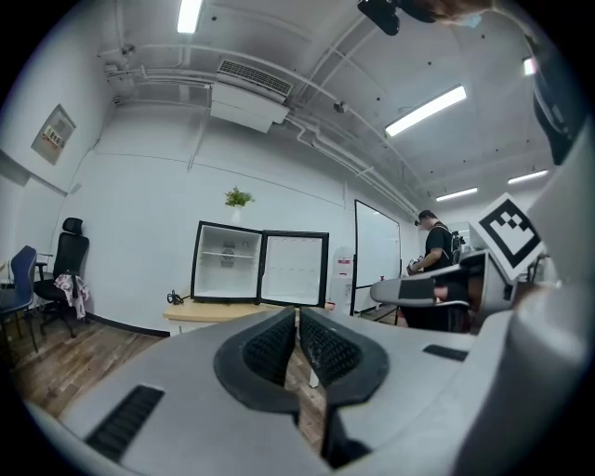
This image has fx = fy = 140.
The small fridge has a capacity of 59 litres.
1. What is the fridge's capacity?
The fridge's capacity is 59 litres.
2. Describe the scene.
A wide fisheye view shows a white-walled room with a wooden-look floor, exposed ceiling pipes and lit strip lights. A small fridge stands open on a low table with a green plant on top, and chairs sit to the left. A person in dark clothes stands near a whiteboard on the right, while black gripper jaws fill the foreground.
3. 0.4 m — is the surface at column 260, row 310 closer than that to the camera?
No.
4. Tell me: the surface at column 321, row 269 or the surface at column 218, row 205, which is nearer the camera?
surface at column 321, row 269
5. So how far away from us is the surface at column 323, row 141 in this picture (metres)? Number only.
1.86
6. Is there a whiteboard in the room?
Yes, there is one.
7. distance from camera to the fridge at column 227, row 262 (metres)? Number only.
1.00
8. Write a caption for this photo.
A gripper faces a small open fridge in a white room with a person standing nearby.
